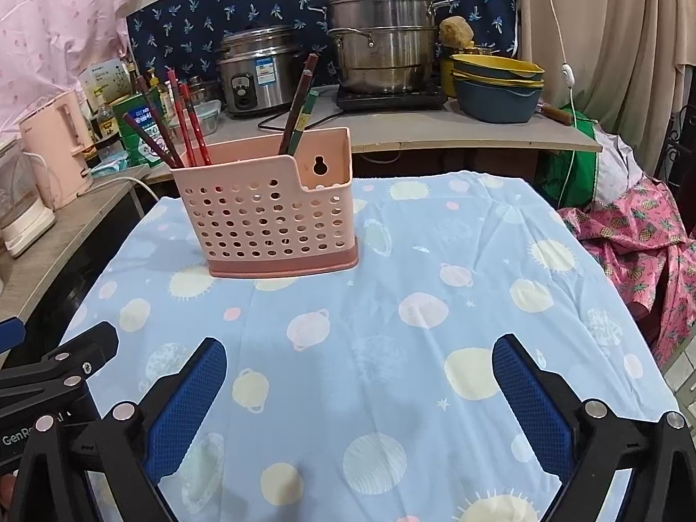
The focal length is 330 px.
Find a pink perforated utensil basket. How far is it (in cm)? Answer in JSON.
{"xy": [267, 214], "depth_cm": 32.3}
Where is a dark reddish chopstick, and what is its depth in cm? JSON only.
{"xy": [185, 89], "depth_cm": 30.5}
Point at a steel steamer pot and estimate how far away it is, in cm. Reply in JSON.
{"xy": [379, 16], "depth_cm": 62.6}
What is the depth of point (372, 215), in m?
0.45
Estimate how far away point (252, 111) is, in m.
0.84
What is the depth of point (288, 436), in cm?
22.3
